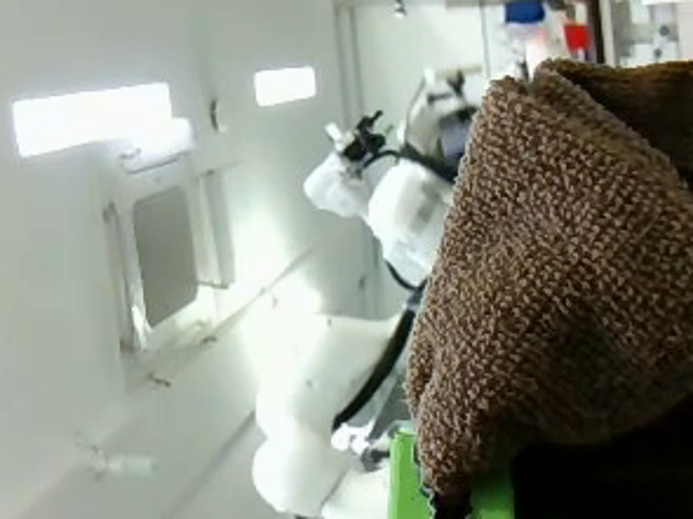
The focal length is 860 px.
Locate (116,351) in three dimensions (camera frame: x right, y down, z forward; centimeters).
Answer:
(-80.9, 32.8, 293.9)

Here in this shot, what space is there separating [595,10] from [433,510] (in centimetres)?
236.4

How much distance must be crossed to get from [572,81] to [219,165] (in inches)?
149.35

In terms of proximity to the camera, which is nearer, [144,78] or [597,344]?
[597,344]

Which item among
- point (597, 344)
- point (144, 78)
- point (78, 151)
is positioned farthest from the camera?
point (144, 78)

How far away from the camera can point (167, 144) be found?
3.37 metres

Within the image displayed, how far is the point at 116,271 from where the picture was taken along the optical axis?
2984mm

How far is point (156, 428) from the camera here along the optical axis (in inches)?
124.58

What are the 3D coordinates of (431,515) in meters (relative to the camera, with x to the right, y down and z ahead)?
(0.012, 0.035, 0.115)

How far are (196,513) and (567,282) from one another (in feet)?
11.55

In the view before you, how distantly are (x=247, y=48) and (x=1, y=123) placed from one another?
2.02 metres

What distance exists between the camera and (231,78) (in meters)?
4.03

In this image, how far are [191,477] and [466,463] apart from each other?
345.9 cm

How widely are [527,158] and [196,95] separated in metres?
3.67

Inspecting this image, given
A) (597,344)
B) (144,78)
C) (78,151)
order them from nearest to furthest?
(597,344) < (78,151) < (144,78)

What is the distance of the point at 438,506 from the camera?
11.9 cm

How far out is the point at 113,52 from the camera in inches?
118.57

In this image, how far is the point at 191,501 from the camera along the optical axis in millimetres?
3387

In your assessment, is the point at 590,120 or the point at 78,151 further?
the point at 78,151

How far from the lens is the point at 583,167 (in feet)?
0.38

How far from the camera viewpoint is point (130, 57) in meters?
3.13

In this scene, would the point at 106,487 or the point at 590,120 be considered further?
the point at 106,487

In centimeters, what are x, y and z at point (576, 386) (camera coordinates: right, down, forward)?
(3.1, 1.7, 11.3)
